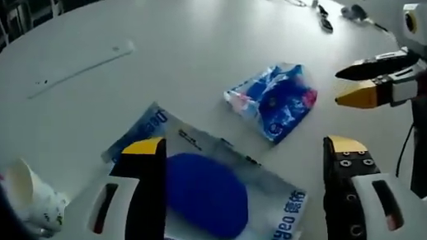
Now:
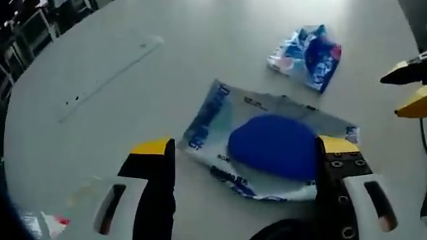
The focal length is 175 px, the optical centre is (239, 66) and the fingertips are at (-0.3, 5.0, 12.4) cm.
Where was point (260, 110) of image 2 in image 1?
[193, 147]
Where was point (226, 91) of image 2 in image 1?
[163, 118]
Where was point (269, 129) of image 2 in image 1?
[197, 170]
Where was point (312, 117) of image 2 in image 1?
[250, 171]
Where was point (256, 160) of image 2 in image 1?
[176, 200]
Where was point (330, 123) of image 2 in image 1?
[271, 182]
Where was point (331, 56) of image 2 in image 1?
[302, 103]
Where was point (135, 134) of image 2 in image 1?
[77, 137]
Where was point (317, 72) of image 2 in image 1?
[277, 119]
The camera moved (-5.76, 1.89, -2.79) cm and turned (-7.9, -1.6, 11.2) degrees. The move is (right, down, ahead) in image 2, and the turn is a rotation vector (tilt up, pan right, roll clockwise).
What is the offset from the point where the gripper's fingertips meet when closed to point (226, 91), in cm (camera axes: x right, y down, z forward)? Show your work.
Match in image 1: (163, 118)
Lens distortion: too large to triangulate
Depth ≈ 23.1 cm
Right of the camera = (x − centre x) × depth / focal length = (226 − 239) × 23.1 / 175 = -1.7 cm
Down from the camera = (y − centre y) × depth / focal length = (91 − 66) × 23.1 / 175 = 3.3 cm
From the fingertips = (right, down, depth) − fingertips = (-1.7, 3.3, 23.1) − (-0.3, 5.0, 12.4) = (-1.4, -1.7, 10.7) cm
Between the fingers? no
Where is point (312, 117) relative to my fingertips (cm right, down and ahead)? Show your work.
Match in image 1: (250, 171)
Lens distortion: too large to triangulate
Depth ≈ 20.5 cm
Right of the camera ≈ 9.3 cm
Down from the camera ≈ 6.6 cm
From the fingertips = (right, down, depth) − fingertips = (9.3, 6.6, 20.5) − (-0.3, 5.0, 12.4) = (9.6, 1.6, 8.1) cm
Between the fingers? no
